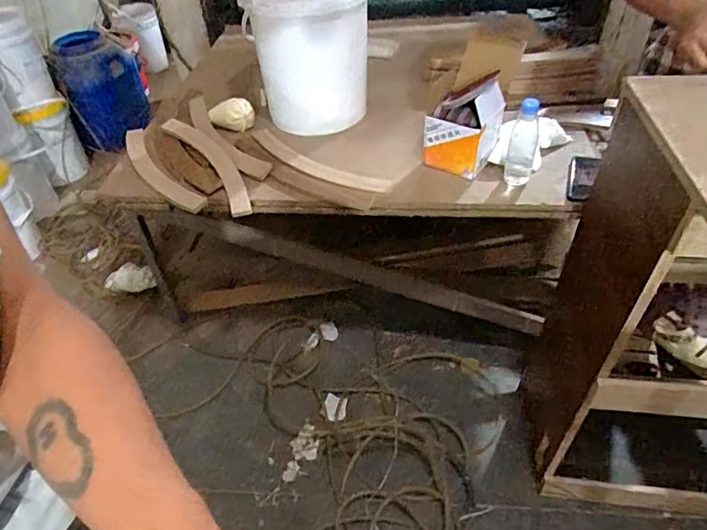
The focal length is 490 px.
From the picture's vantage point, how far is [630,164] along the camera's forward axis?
1.052 m

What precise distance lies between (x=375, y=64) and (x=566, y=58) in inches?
23.96

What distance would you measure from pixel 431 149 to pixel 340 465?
2.874 feet

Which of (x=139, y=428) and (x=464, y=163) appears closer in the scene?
(x=139, y=428)

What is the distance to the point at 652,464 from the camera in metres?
1.308

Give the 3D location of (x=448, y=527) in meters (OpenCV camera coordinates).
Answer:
(0.235, 0.650, 1.233)

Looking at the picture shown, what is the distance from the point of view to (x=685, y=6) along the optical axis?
951 mm

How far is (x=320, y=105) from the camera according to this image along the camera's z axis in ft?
4.116

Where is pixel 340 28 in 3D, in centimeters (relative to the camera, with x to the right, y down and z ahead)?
(-3.2, -56.1, 116.8)

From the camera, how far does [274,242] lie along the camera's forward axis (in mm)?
1358

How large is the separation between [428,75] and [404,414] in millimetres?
1010

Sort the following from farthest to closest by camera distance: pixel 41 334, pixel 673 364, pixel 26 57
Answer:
pixel 26 57 > pixel 673 364 > pixel 41 334

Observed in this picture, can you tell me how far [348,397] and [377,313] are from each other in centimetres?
39.9

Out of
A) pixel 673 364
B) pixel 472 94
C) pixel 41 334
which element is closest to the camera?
pixel 41 334

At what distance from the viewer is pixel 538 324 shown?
4.656 ft

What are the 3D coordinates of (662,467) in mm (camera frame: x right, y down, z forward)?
(792, 519, 1298)

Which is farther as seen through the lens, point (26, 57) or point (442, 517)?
point (26, 57)

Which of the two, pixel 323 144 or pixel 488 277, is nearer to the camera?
pixel 323 144

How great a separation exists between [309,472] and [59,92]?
7.241ft

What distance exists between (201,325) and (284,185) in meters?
0.809

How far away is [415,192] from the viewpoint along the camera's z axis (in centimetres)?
110.4

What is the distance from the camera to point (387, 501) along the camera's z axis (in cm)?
129.0

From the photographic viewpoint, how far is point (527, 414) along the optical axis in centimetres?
140.3
